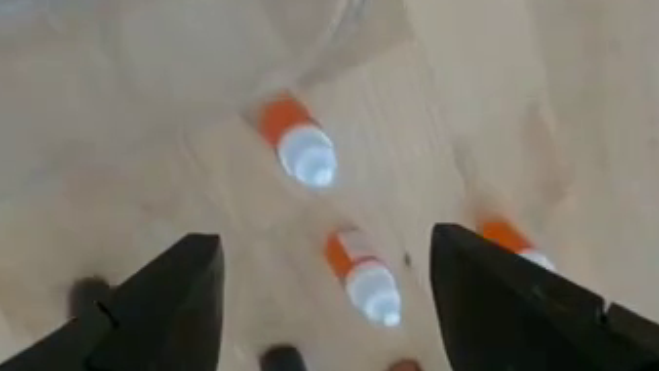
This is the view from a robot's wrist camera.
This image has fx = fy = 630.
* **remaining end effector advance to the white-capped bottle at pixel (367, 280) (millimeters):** 114
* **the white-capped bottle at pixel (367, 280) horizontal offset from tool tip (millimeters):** 28 right
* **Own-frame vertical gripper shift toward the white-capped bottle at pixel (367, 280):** down
